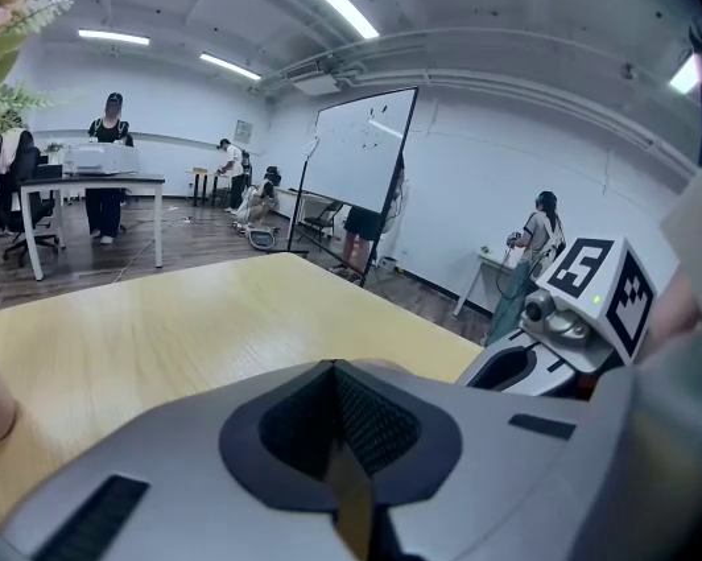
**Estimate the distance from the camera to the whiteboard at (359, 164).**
1.37 metres.

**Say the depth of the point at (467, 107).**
I'd say 2.06 metres.

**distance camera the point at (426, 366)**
0.24 metres, roughly.

